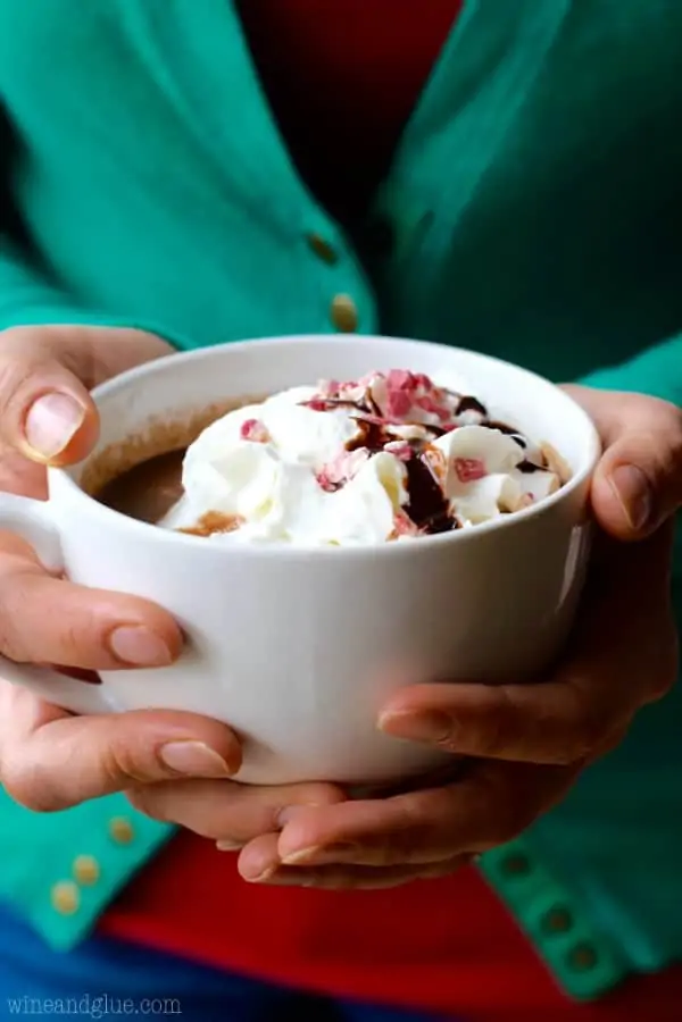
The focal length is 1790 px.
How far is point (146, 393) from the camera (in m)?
0.443
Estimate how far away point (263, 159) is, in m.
0.523
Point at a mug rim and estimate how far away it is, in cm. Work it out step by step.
Position in the image: (312, 547)
Endpoints: (48, 470), (598, 457)
Span in the image = sqrt((598 - 48)**2 + (470 - 457)**2) = 550 px
Physical span ~ 11.5 cm
Distance from the camera = focal length * physical span / span in the image = 1790 * 11.5 / 550 = 37.4 cm
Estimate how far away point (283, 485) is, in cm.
39.4
